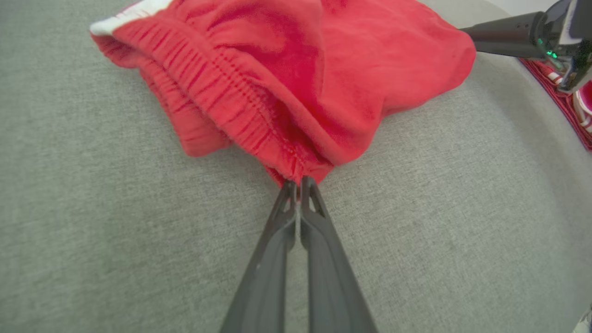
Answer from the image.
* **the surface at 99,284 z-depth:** 8 centimetres.
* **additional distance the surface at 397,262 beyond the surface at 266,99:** 2 centimetres.
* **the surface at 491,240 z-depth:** 14 centimetres.
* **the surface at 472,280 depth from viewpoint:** 13 centimetres.
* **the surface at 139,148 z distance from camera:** 10 centimetres.
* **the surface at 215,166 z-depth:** 11 centimetres.
